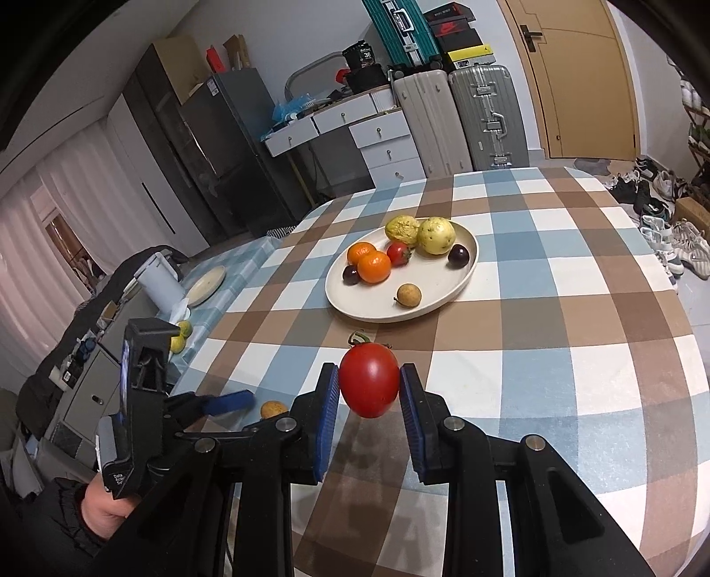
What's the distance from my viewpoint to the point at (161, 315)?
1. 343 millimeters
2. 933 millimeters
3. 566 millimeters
2
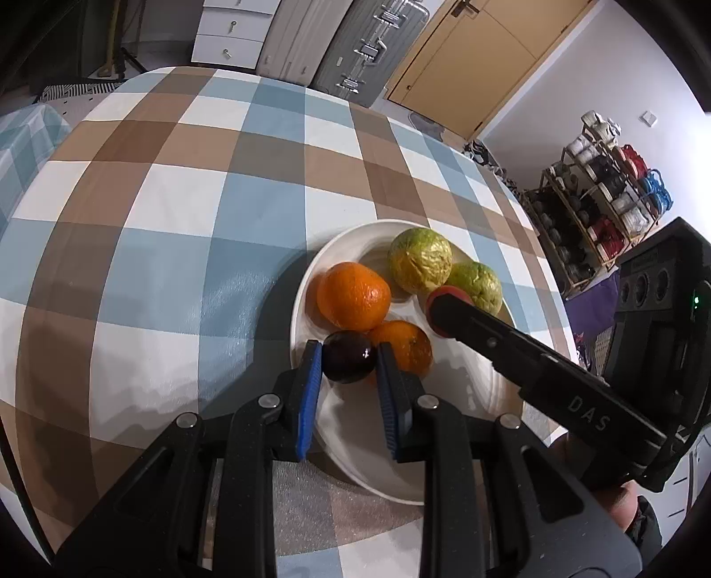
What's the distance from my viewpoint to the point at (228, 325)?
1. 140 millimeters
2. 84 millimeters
1
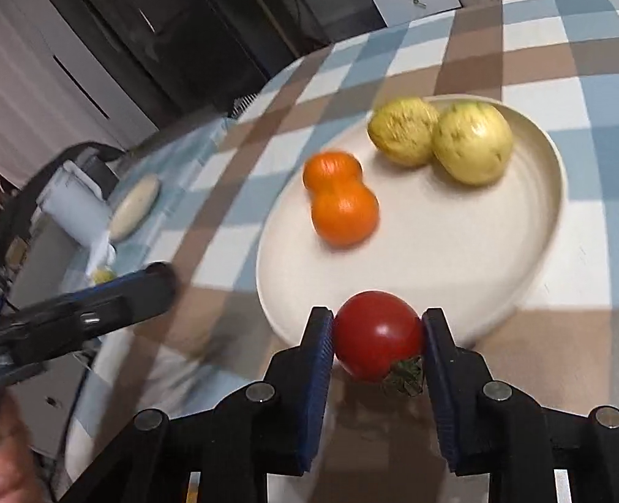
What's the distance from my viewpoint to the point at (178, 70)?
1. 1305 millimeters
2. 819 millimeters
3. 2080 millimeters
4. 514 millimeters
3
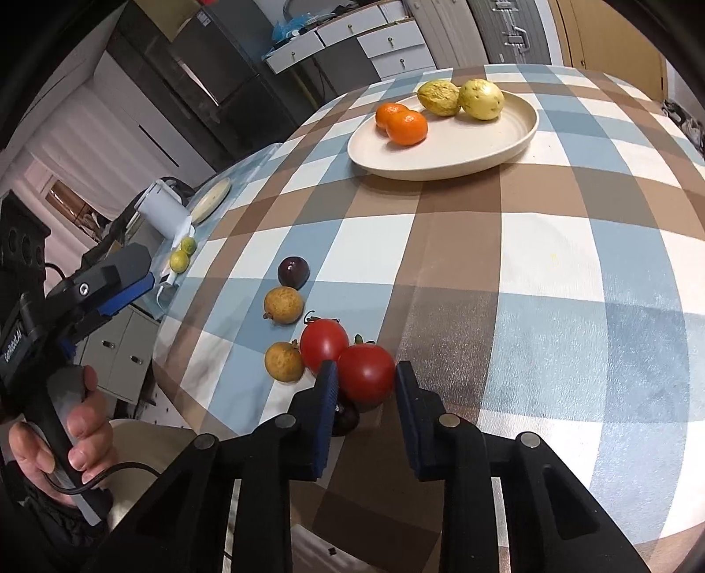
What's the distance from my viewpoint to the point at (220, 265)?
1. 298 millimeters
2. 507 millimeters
1
